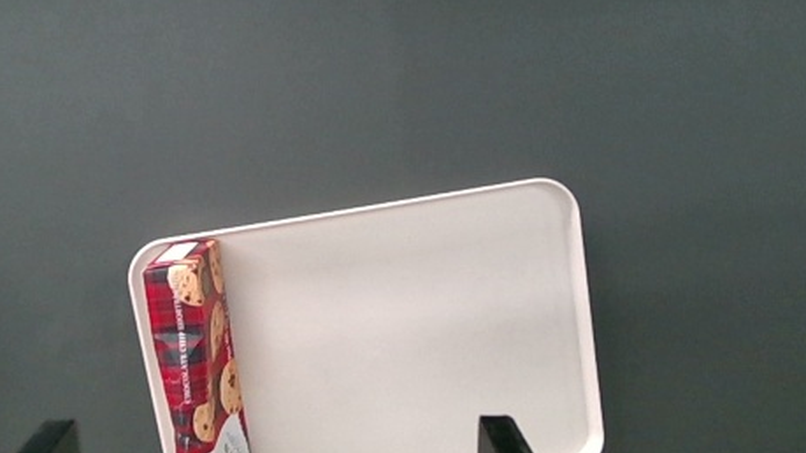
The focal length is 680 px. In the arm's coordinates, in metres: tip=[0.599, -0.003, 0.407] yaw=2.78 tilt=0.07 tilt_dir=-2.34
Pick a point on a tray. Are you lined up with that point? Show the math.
Tray: at (408, 352)
Spot straight below the gripper: (293, 219)
Gap right in the image ≈ 0.091 m
Gap up in the image ≈ -0.112 m
Image right, in the arm's axes = (cos(yaw), sin(yaw)) = (cos(2.78), sin(2.78)) = (-0.935, 0.354)
Image up, in the arm's axes = (-sin(yaw), cos(yaw)) = (-0.354, -0.935)
Move = gap right × image right + gap up × image up = 0.091 × (-0.935, 0.354) + (-0.112) × (-0.354, -0.935) = (-0.045, 0.137) m
New position = tip + move = (0.599, -0.003) + (-0.045, 0.137) = (0.554, 0.134) m
Distance to move = √((-0.045)² + 0.137²) = 0.144 m
Lined up (within 0.02 m)? 0.144 ≥ 0.02, so no
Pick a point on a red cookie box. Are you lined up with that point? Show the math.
Red cookie box: at (199, 387)
Spot straight below the gripper: (293, 219)
Gap right in the image ≈ -0.066 m
Gap up in the image ≈ -0.104 m
Image right, in the arm's axes = (cos(yaw), sin(yaw)) = (cos(2.78), sin(2.78)) = (-0.935, 0.354)
Image up, in the arm's axes = (-sin(yaw), cos(yaw)) = (-0.354, -0.935)
Move = gap right × image right + gap up × image up = -0.066 × (-0.935, 0.354) + (-0.104) × (-0.354, -0.935) = (0.099, 0.074) m
New position = tip + move = (0.599, -0.003) + (0.099, 0.074) = (0.698, 0.071) m
Distance to move = √(0.099² + 0.074²) = 0.124 m
Lined up (within 0.02 m)? 0.124 ≥ 0.02, so no
